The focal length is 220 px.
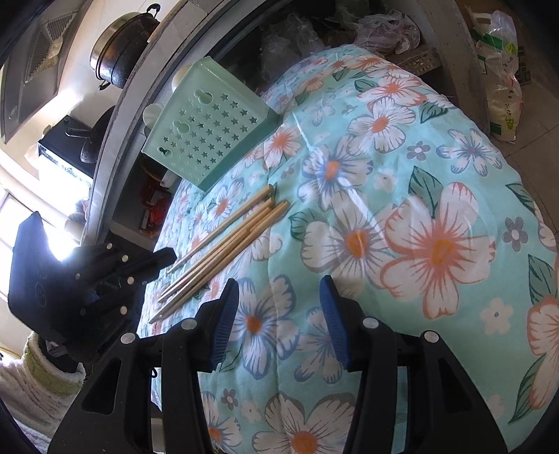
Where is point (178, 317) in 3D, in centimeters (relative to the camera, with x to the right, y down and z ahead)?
(-12.3, 10.8, 23.1)

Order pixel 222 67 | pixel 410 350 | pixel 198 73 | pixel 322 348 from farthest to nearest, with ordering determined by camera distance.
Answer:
pixel 222 67 → pixel 198 73 → pixel 322 348 → pixel 410 350

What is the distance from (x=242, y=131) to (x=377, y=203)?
216 millimetres

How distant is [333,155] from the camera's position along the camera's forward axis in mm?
167

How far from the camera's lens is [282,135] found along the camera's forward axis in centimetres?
23.4

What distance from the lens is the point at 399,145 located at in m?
0.13

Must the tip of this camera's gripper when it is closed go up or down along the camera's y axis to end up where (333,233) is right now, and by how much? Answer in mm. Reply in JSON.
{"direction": "up", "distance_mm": 35}

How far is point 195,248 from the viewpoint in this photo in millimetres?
264

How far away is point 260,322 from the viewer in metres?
0.14

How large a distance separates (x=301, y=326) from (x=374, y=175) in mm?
109

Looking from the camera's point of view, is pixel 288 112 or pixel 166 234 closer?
pixel 288 112

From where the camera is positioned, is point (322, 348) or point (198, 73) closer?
point (322, 348)

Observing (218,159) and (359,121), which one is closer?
(359,121)

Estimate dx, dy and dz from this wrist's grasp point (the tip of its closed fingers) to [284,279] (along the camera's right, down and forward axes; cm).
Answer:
(0.4, -0.4, 1.2)

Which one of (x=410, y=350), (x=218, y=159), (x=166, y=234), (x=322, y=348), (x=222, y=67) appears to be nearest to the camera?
(x=410, y=350)

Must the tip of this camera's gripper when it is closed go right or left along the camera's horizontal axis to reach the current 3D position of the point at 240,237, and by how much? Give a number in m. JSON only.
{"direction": "left", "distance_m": 0.034}

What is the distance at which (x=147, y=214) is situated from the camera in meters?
0.97

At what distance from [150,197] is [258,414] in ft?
3.89

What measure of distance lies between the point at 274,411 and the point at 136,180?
123.4 cm

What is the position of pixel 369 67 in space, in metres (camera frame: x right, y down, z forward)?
(0.118, -0.209, 0.197)

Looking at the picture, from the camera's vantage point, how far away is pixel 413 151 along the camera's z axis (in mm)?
119

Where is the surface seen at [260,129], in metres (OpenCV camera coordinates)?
(-0.022, -0.135, 0.264)

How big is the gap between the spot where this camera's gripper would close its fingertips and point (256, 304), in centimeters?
2.8

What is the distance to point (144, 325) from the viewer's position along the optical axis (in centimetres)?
30.6

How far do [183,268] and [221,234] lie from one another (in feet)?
0.33

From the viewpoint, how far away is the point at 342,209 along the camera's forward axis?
0.14 metres

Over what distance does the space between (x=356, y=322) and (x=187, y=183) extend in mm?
514
